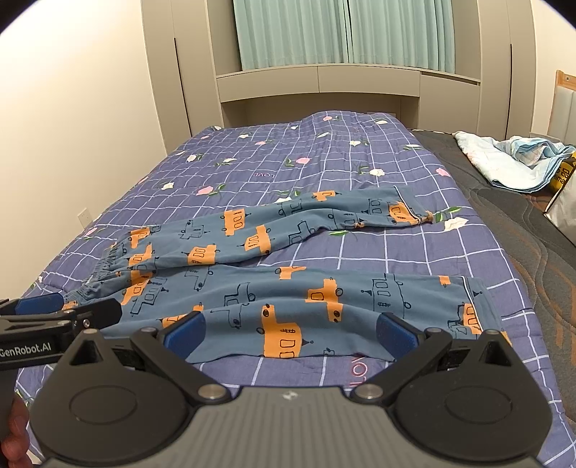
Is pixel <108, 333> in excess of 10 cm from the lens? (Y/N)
Y
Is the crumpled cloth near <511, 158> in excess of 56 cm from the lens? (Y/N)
Y
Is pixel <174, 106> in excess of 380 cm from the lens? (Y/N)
N
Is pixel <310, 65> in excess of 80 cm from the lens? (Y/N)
Y
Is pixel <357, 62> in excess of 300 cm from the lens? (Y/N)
N
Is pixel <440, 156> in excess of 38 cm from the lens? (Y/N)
Y
